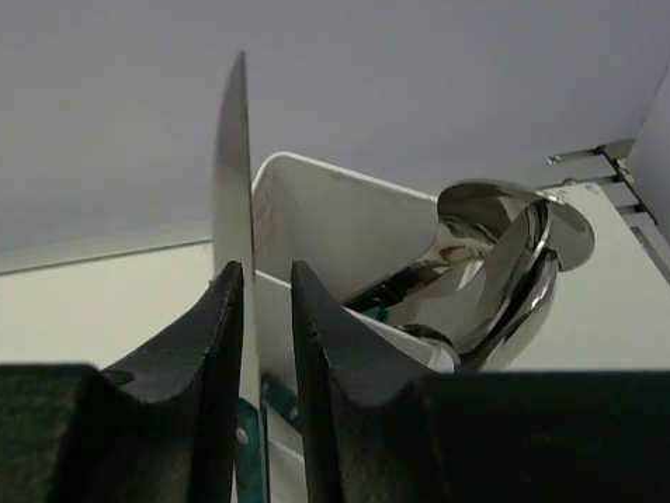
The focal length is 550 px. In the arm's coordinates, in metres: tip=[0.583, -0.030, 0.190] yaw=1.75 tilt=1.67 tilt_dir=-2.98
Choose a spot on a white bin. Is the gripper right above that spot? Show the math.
White bin: pixel (332, 211)
Where the gripper would land: (324, 486)
Gap right in the image ≈ 0.019 m
Gap up in the image ≈ 0.076 m
Image right, in the arm's axes = (cos(yaw), sin(yaw)) = (cos(1.75), sin(1.75)) = (-0.178, 0.984)
Image up, in the arm's axes = (-sin(yaw), cos(yaw)) = (-0.984, -0.178)
Move = gap right * image right + gap up * image up = 0.019 * (-0.178, 0.984) + 0.076 * (-0.984, -0.178) = (-0.078, 0.005) m
Goal = tip + move = (0.583, -0.030) + (-0.078, 0.005) = (0.505, -0.025) m
Length of the move = sqrt((-0.078)^2 + 0.005^2) = 0.078 m
Lined up (within 0.02 m)? 0.078 >= 0.02, so no
